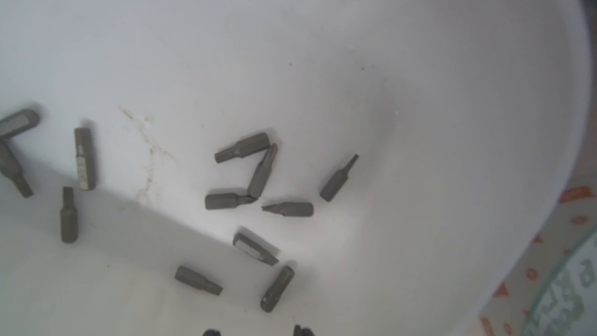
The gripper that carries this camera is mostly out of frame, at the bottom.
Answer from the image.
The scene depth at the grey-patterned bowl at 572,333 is 0.151 m.
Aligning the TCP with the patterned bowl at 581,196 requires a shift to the right.
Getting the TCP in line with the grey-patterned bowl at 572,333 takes 0.169 m right and 0.053 m down.
